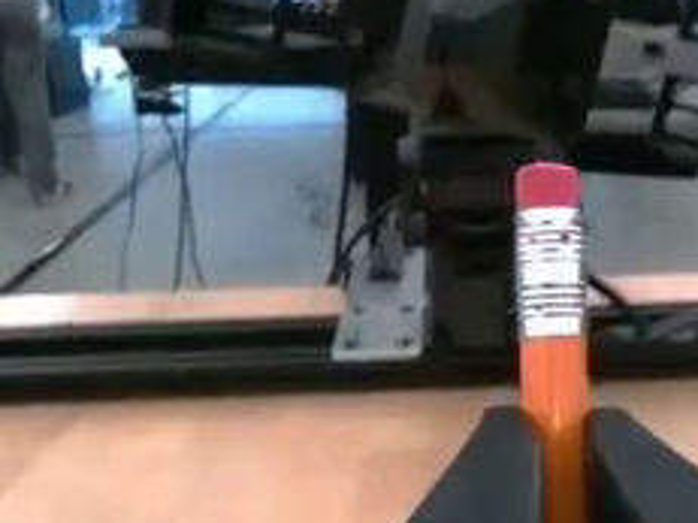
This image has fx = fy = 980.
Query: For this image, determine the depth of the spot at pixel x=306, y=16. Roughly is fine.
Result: 292 millimetres
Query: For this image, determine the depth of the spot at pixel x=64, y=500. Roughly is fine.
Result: 474 millimetres
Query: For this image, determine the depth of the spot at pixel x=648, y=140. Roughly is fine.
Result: 280 millimetres
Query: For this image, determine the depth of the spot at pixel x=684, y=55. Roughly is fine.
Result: 267 millimetres
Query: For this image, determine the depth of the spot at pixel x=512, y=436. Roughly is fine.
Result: 96 millimetres
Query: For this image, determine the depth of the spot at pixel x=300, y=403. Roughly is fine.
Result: 547 millimetres
